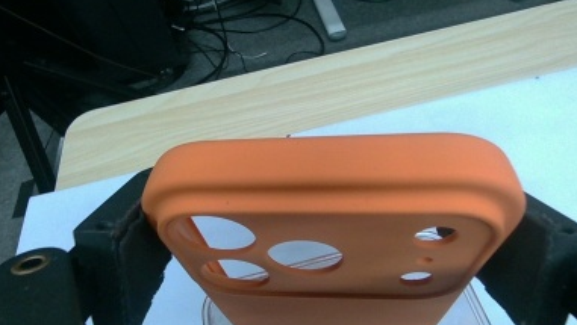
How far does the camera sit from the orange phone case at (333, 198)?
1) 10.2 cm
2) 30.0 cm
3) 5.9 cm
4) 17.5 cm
3) 5.9 cm
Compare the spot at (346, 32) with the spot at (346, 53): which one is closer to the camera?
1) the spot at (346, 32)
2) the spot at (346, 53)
2) the spot at (346, 53)
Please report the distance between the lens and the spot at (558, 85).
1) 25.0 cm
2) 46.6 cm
1) 25.0 cm
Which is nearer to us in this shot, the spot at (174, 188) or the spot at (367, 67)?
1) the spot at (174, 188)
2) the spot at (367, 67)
1) the spot at (174, 188)
